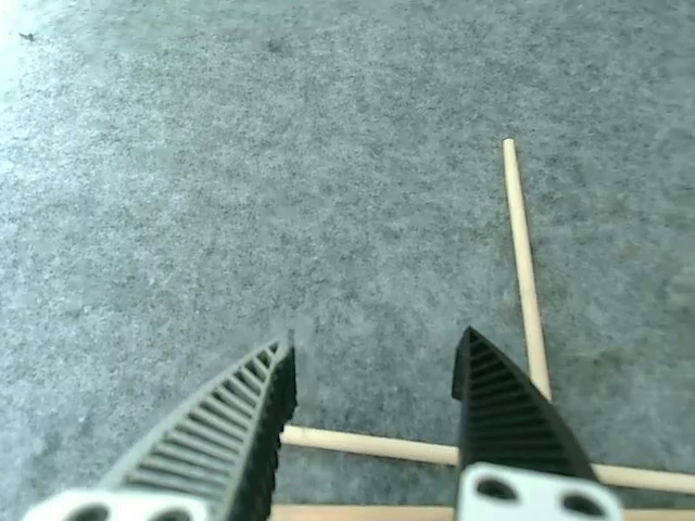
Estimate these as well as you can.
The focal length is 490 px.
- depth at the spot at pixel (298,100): 23 centimetres.
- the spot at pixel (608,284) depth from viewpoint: 20 centimetres.
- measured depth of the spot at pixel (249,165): 22 centimetres.
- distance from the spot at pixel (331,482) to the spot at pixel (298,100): 16 centimetres.
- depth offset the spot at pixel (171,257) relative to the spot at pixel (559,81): -3 centimetres.
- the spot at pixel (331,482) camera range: 17 centimetres.
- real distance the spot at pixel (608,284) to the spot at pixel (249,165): 16 centimetres.
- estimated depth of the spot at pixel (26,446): 18 centimetres.
